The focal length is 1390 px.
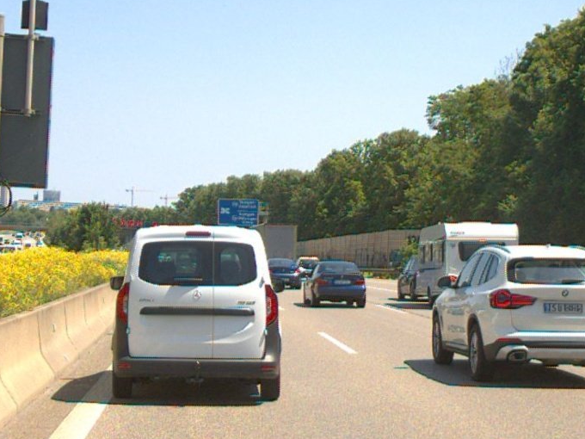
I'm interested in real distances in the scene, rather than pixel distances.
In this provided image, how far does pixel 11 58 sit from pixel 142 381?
6.32 metres

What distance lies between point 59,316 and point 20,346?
14.0 feet

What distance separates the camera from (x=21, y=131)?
19004 mm

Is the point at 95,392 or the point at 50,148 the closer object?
the point at 95,392

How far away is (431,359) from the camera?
20846 millimetres

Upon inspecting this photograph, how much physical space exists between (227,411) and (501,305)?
14.5 feet

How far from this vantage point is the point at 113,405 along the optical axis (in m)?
14.0

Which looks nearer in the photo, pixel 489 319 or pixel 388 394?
pixel 388 394

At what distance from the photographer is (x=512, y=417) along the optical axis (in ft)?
44.6

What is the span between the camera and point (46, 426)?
40.3 ft

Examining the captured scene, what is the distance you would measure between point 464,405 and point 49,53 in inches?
314

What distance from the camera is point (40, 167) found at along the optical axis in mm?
19042

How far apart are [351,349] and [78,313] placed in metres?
4.52

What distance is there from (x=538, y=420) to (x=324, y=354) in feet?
29.5

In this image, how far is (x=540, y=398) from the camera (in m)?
15.3

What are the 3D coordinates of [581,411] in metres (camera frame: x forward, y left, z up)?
(14.01, -2.90, -1.85)

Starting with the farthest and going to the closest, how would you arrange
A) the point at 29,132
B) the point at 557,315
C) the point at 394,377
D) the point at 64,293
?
1. the point at 64,293
2. the point at 29,132
3. the point at 394,377
4. the point at 557,315

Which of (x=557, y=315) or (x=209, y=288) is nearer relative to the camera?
(x=209, y=288)

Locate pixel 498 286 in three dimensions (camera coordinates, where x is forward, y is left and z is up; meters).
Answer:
(17.29, -2.55, -0.79)

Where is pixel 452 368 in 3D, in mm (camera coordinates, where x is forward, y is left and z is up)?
(19259, -2209, -1975)

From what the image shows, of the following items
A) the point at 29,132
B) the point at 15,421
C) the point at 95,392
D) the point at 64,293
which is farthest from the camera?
the point at 64,293

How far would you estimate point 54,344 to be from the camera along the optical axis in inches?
705

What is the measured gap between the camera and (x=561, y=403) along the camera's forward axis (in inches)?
584
